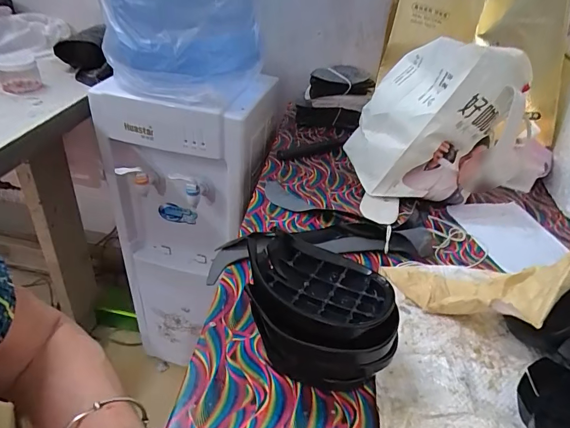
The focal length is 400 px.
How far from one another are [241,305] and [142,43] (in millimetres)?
430

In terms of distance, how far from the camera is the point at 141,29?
24.32 inches

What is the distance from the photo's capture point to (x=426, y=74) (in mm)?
585

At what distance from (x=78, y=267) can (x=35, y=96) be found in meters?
0.543

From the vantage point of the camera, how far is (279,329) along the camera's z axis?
0.320 meters

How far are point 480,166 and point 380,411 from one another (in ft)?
1.387

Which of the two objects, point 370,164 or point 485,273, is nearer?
point 485,273

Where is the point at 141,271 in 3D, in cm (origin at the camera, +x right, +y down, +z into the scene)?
(-33.3, 13.3, 92.2)

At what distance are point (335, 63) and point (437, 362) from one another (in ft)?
2.518

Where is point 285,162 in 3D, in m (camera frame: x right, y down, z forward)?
(0.000, -0.094, 0.716)

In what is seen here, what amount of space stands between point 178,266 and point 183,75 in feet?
1.392

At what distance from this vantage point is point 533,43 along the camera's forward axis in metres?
0.723

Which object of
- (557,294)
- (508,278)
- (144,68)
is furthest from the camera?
(144,68)

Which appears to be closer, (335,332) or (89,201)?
(335,332)

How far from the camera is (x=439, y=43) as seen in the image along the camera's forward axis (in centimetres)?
57.5

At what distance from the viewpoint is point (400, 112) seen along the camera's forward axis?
590mm

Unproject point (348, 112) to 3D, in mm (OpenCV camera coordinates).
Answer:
(141, -224, 876)

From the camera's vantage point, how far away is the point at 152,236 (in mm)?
889

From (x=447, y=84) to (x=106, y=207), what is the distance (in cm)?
111.6

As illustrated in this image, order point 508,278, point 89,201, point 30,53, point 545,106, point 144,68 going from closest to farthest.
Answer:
1. point 508,278
2. point 144,68
3. point 545,106
4. point 30,53
5. point 89,201

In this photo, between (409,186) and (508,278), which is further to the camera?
(409,186)

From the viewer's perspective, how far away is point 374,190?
627mm

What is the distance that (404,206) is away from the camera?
631 mm
